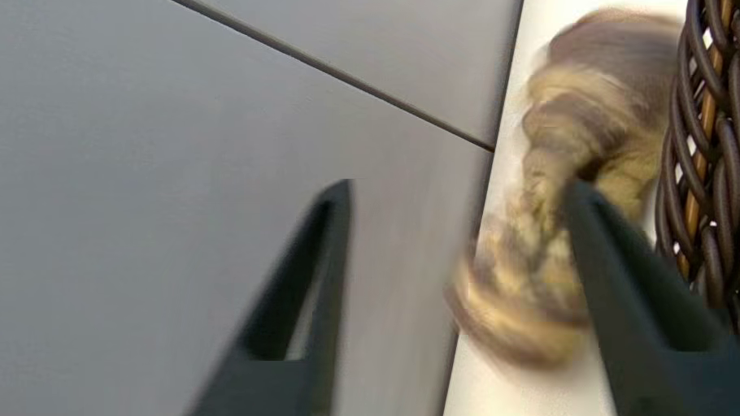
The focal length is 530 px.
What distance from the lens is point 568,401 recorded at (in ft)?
0.749

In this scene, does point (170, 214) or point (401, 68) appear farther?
point (401, 68)

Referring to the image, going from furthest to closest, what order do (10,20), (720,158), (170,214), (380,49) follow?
1. (380,49)
2. (170,214)
3. (10,20)
4. (720,158)

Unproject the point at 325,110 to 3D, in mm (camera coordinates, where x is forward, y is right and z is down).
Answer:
(240, -19, -44)

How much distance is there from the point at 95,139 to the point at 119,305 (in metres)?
0.059

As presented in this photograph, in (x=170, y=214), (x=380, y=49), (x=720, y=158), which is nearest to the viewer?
(x=720, y=158)

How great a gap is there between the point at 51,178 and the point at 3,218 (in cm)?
1.8

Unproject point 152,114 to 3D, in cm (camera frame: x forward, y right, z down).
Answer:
(19.8, -7.8, -3.4)

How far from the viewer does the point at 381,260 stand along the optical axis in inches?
10.33

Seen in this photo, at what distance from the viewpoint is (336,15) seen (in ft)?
0.786

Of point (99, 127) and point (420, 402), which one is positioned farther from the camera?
point (420, 402)

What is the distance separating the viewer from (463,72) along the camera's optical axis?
28.6 cm

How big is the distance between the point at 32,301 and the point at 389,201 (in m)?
0.148

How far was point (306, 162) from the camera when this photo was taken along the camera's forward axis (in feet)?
0.773

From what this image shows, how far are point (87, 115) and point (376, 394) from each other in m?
0.178

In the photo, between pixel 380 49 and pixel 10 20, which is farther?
pixel 380 49

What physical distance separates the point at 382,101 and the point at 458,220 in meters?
0.079

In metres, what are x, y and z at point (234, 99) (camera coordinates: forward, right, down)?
(0.215, -0.053, -0.043)

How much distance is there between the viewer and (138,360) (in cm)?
19.9

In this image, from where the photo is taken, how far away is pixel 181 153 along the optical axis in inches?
8.06

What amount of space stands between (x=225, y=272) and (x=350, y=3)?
0.432 feet

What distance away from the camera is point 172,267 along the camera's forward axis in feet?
0.671

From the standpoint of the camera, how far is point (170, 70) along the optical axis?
201 mm
